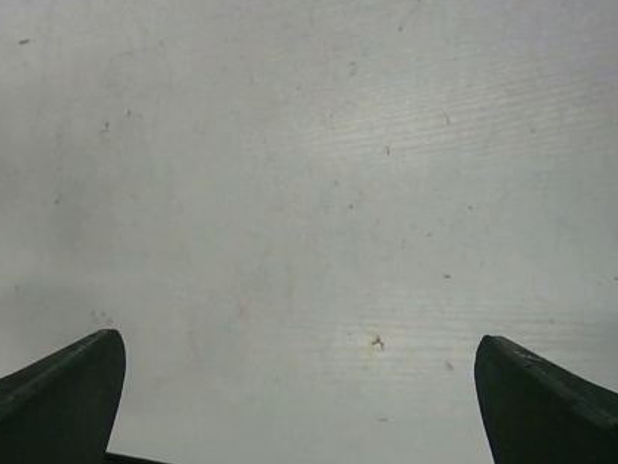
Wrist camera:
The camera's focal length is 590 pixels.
**how about the spot at (472, 111), is it farther than 79 cm from the camera**
no

**What's the z-distance of the spot at (608, 289) from the camera, in cm? Use a full sentence.**
From the look of it, the spot at (608, 289) is 29.6 cm from the camera.

**What's the camera's distance to the spot at (423, 360), in cm? Use a full sentence.**
The distance between the lens and the spot at (423, 360) is 34.5 cm.

**distance from camera to the spot at (306, 326), in cm? Use a full sentence.**
The depth of the spot at (306, 326) is 38.1 cm.

**How far is the spot at (316, 427) from me, looking through this camera, in cm? Use a full sentence.**
The distance from the camera to the spot at (316, 427) is 38.4 cm.

**Give me the depth of the spot at (472, 316). (Unit: cm) Use a full sentence.**
The depth at the spot at (472, 316) is 32.9 cm.

**i need the depth for the spot at (375, 368)
(Unit: cm) Use a full sentence.**
The z-distance from the camera to the spot at (375, 368) is 36.0 cm.

